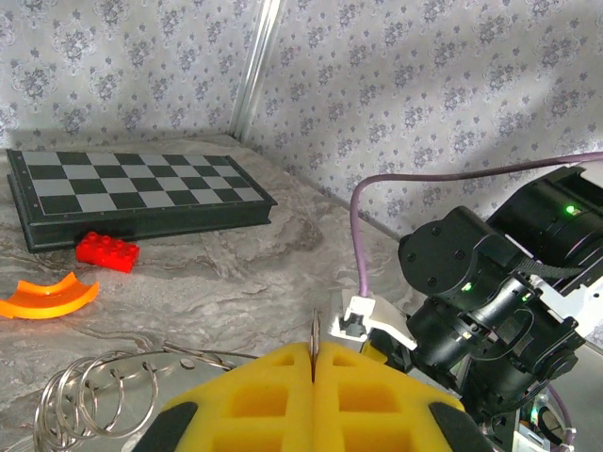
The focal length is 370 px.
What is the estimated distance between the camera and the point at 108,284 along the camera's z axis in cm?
42.6

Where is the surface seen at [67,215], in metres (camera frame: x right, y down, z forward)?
(-0.285, -0.014, 0.438)

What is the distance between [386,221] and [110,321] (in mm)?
636

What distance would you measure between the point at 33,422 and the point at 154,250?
0.796 ft

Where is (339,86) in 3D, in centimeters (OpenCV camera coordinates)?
(7.7, -32.3, 84.8)

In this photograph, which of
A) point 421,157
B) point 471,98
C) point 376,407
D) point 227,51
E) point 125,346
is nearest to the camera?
point 376,407

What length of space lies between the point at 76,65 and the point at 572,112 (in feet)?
2.793

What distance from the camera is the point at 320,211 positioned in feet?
2.531

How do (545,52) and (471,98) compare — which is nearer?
(545,52)

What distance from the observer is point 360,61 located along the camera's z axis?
808mm

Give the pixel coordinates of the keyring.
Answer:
(89, 405)

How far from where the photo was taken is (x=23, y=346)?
33.5 centimetres

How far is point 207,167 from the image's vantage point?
0.667 m

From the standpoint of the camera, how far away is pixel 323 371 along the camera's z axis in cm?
7.4

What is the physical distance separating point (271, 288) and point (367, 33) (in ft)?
1.943

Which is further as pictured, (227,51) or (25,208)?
(227,51)

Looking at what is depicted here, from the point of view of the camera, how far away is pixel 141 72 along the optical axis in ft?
2.337

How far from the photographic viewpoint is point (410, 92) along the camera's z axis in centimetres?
77.1
